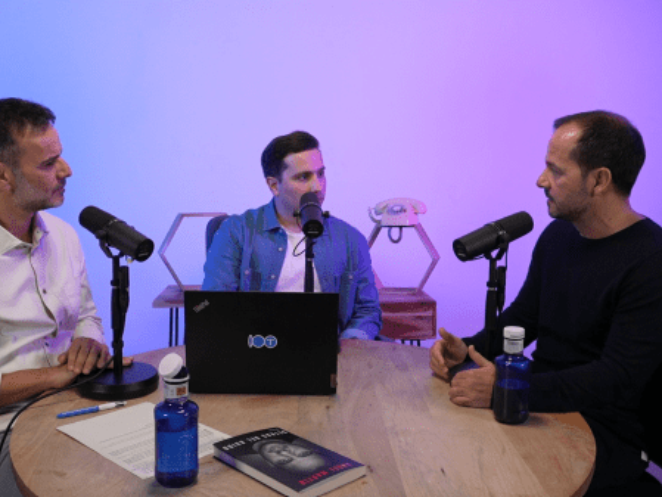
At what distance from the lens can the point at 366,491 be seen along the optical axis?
3.72ft

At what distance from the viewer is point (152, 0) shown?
3746mm

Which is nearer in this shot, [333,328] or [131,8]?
[333,328]

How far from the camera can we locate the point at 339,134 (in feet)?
12.8

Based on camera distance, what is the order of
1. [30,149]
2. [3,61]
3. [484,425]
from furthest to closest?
[3,61], [30,149], [484,425]

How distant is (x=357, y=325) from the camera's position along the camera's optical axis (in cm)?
252

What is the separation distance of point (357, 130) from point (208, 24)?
1014 millimetres

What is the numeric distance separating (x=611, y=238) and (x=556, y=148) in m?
0.30

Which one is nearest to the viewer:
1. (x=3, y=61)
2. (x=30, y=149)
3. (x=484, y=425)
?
(x=484, y=425)

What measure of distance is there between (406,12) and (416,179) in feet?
3.04

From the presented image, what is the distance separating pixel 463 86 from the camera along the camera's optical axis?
12.8ft

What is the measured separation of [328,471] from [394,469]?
0.14 m

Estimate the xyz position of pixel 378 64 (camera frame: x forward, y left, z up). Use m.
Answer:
(3.87, -0.26, 1.04)

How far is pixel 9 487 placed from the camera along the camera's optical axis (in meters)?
1.47

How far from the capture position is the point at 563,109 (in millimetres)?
3927

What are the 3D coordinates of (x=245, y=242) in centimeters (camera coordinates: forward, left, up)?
(261, 33, 2)

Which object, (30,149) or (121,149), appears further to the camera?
(121,149)

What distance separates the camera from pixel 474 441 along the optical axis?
136 cm

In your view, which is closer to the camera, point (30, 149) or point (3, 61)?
point (30, 149)

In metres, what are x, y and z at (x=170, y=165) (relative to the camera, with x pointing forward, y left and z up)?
(3.87, 0.91, 0.47)

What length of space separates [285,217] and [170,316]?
145 centimetres

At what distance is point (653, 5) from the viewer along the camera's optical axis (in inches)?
153

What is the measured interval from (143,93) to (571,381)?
9.74 feet
